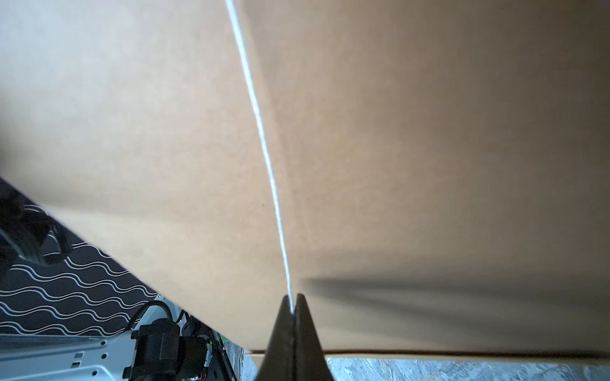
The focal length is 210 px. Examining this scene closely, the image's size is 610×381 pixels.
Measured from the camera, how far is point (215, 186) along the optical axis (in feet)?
0.227

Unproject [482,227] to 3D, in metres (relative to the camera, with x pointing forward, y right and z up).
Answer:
(0.065, 0.057, -0.012)

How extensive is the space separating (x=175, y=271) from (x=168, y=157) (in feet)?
0.219

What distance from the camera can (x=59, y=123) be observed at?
61 mm

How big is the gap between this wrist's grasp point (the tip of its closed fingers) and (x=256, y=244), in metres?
0.034

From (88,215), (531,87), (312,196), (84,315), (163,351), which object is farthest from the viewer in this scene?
(84,315)

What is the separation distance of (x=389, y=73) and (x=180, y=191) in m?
0.069

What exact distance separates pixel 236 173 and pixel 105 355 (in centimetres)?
43.0

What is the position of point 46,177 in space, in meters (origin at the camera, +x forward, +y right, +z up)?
(0.076, -0.089, 0.003)

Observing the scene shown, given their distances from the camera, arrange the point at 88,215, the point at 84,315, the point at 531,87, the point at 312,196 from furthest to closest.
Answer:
the point at 84,315, the point at 88,215, the point at 312,196, the point at 531,87

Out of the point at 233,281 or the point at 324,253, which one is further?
the point at 233,281

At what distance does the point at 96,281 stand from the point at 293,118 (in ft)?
2.472

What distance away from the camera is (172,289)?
0.117 meters

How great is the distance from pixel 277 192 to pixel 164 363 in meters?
0.430

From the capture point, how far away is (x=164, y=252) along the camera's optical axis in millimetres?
97

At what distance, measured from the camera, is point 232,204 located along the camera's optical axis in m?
0.073

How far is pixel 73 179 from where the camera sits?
7.6 cm

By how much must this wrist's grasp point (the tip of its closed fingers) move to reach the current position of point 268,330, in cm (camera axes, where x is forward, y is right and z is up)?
(5.4, -2.0, -4.4)

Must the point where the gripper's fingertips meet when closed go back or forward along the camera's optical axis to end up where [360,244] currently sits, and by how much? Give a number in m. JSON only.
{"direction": "back", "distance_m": 0.017}

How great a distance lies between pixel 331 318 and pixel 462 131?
0.115 m

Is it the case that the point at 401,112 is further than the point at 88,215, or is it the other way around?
the point at 88,215

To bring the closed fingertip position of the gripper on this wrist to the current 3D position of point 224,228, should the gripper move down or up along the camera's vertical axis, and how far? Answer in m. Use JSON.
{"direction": "up", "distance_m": 0.035}

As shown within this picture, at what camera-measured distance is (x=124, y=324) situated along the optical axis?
621mm

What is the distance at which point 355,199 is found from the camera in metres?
0.065

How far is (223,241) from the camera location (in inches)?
3.45

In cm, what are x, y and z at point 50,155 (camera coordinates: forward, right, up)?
(7.0, -8.0, 0.9)

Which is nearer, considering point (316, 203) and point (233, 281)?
point (316, 203)
